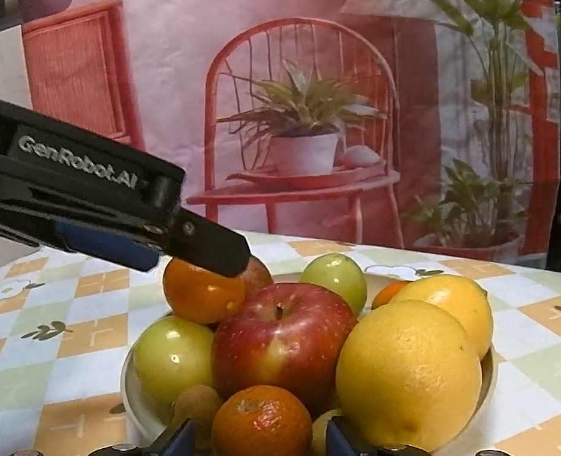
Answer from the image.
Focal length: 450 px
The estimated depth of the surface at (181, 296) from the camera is 21cm.
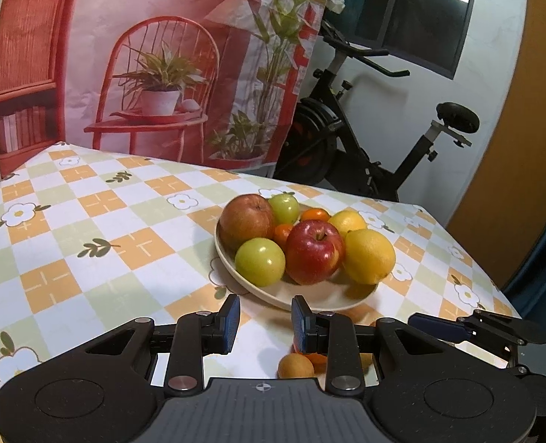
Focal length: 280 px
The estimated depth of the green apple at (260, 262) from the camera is 24cm.
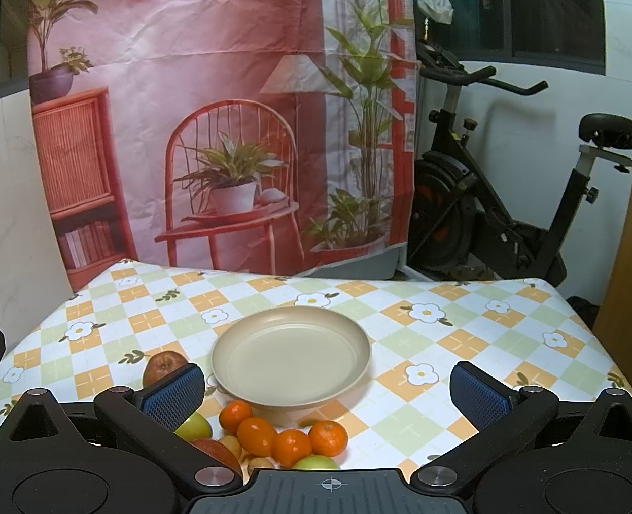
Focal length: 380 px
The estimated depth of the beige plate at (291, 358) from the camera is 46cm.
